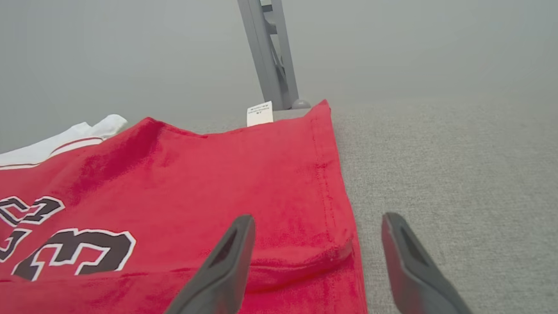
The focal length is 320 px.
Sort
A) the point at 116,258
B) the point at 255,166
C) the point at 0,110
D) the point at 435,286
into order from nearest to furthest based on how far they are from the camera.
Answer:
the point at 435,286 < the point at 116,258 < the point at 255,166 < the point at 0,110

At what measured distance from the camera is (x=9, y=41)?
67.7 centimetres

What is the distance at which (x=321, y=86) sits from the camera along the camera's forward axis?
61.4 cm

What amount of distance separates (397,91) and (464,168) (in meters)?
0.41

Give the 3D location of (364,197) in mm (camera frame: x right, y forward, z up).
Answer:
(57, 207, -27)

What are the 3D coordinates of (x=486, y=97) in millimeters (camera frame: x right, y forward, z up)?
(207, 300, 59)

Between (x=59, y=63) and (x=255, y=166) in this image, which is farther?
(x=59, y=63)

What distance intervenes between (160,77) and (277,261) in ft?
1.98

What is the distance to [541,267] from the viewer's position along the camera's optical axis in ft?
0.47

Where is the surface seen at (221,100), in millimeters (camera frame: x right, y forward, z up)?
(-114, 674, 113)

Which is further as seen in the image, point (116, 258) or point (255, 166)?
point (255, 166)

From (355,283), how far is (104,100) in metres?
0.73

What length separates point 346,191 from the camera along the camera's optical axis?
0.704 ft

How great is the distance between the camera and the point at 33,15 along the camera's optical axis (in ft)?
2.08

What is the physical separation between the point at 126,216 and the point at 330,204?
0.14 m

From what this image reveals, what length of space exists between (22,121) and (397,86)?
2.816 ft

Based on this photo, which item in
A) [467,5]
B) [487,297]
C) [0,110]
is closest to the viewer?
[487,297]

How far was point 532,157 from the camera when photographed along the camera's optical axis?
0.21m

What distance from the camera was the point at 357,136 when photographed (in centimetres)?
27.4

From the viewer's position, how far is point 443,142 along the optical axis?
244mm

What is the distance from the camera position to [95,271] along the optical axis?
7.64 inches

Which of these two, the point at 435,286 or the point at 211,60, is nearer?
the point at 435,286

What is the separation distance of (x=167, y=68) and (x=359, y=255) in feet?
1.95
